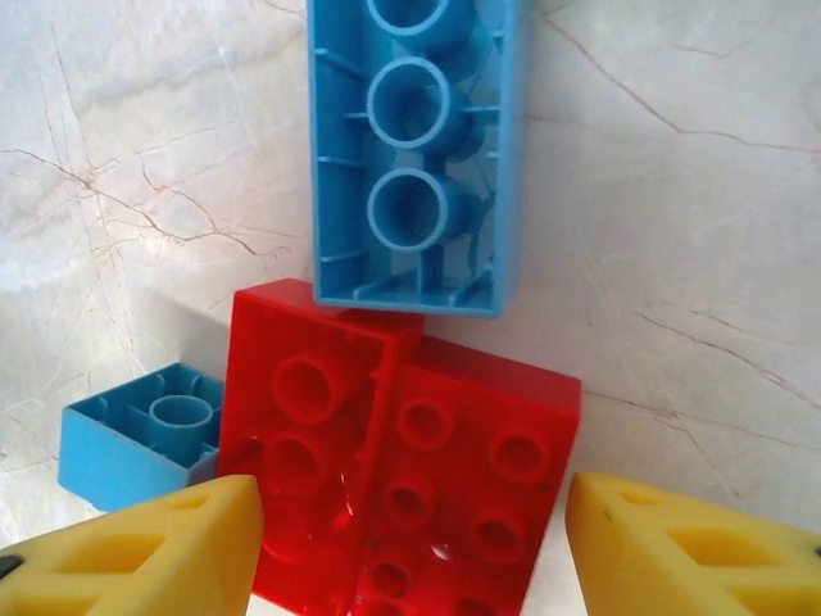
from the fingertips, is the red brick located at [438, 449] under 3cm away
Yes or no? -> yes
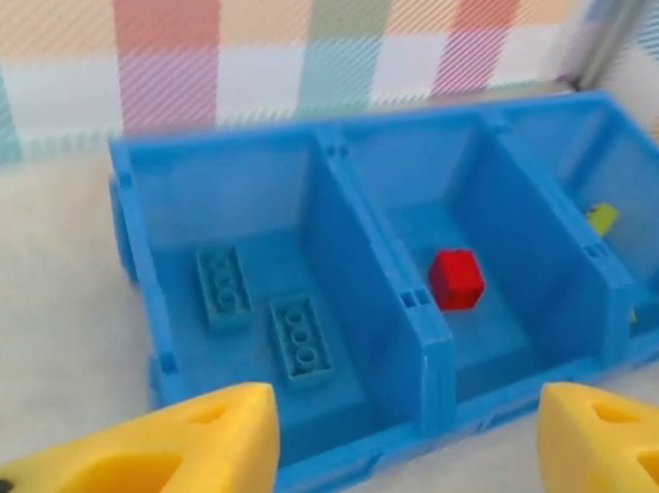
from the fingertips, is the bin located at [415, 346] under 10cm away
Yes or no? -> no
